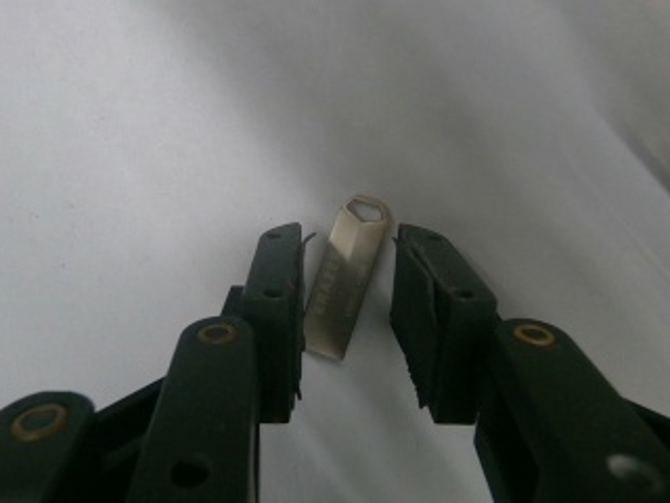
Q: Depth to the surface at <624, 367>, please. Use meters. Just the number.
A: 0.113
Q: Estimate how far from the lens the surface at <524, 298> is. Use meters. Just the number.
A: 0.113
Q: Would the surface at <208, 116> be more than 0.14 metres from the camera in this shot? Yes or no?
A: No.
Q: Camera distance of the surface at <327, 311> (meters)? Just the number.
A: 0.096
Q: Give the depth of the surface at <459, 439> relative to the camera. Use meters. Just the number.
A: 0.111
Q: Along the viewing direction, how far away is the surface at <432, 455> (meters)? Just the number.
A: 0.110
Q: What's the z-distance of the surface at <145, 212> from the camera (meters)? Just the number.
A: 0.111
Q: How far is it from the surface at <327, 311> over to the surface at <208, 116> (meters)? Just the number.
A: 0.058
